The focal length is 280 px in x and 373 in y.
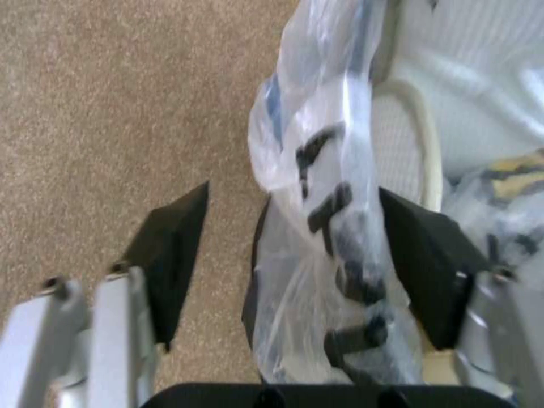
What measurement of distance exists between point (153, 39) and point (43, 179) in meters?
0.175

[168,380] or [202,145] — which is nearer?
[168,380]

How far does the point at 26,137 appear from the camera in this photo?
0.295m

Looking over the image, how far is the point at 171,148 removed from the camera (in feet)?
1.090

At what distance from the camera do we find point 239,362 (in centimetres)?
33.0

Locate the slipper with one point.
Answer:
(408, 141)

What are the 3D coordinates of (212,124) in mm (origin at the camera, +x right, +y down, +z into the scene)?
(-74, -77, 350)

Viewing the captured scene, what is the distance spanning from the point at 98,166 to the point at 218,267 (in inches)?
6.28

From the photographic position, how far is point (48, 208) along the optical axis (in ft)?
0.964

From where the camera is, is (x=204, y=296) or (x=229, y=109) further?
(x=229, y=109)

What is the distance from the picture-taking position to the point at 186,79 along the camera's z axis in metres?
0.351

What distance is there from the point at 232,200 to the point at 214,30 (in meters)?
0.178

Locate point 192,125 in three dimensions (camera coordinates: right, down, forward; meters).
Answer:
(-0.097, -0.075, 0.343)

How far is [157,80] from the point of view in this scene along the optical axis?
13.42 inches

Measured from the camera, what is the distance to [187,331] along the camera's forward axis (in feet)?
1.045

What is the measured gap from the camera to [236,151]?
1.155 ft

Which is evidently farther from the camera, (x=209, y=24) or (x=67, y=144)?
(x=209, y=24)

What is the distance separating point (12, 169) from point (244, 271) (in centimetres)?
26.0
